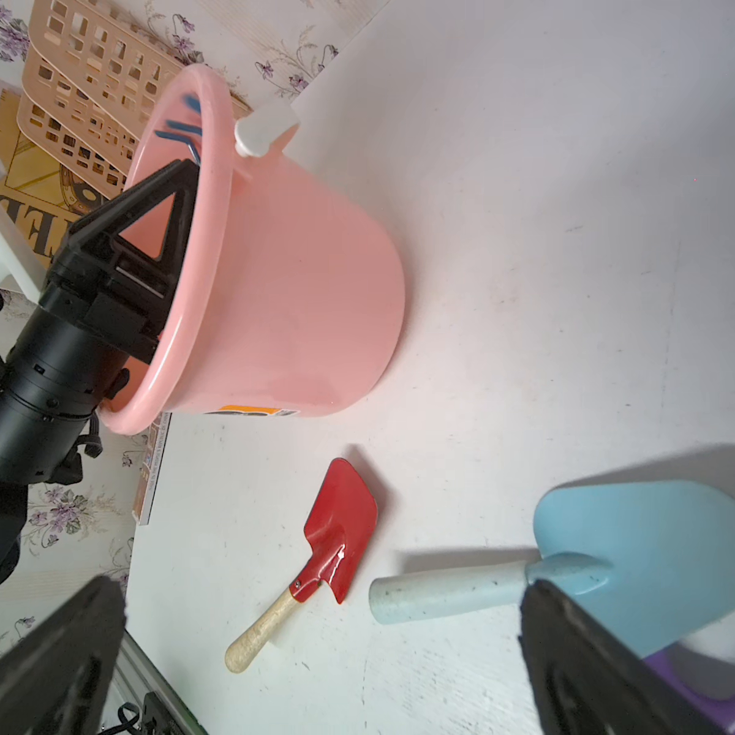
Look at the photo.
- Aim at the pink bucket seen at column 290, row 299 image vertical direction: up
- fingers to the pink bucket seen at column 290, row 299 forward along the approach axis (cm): 16.8
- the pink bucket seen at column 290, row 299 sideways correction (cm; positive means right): -1.5
